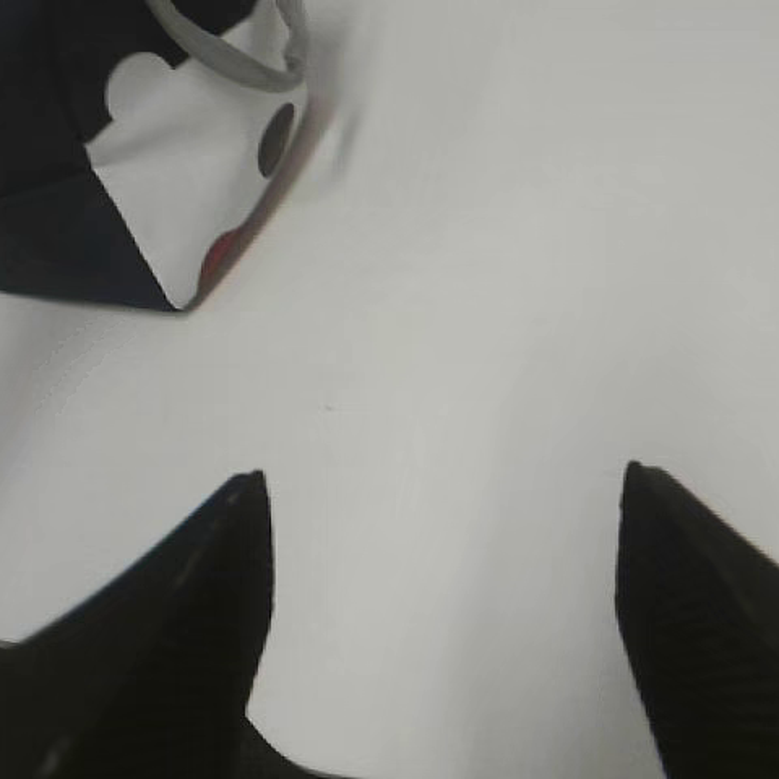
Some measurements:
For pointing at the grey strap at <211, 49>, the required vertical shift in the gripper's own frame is up.
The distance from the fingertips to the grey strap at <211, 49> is 35.6 centimeters.
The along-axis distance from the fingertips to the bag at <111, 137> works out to 32.1 centimeters.
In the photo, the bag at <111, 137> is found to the left of the gripper.
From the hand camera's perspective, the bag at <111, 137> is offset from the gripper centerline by 0.8 centimeters up.
